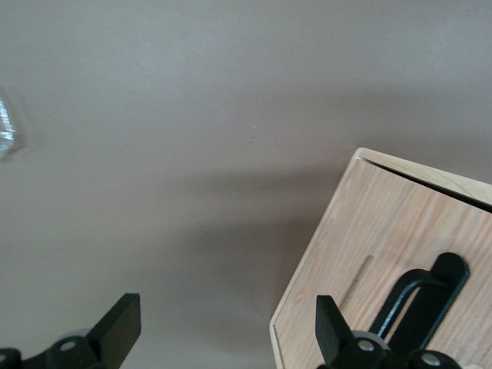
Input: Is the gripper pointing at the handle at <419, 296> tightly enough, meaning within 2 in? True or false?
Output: false
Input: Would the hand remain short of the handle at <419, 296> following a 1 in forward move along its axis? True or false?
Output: true
